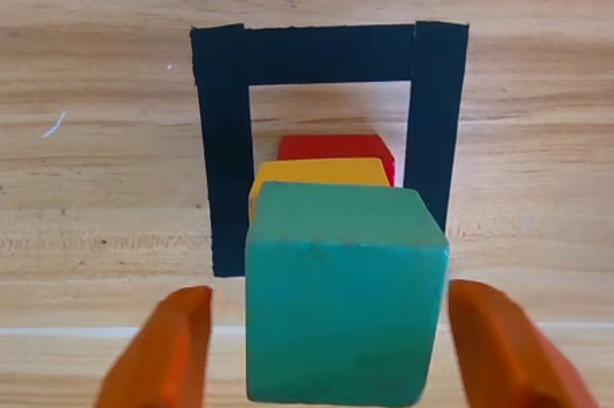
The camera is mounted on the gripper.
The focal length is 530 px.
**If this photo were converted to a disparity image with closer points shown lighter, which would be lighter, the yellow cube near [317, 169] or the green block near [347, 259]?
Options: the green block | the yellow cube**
the green block

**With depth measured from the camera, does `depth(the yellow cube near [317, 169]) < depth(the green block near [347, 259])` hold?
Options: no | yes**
no

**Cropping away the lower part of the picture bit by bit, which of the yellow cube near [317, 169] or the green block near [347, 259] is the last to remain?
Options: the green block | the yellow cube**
the yellow cube

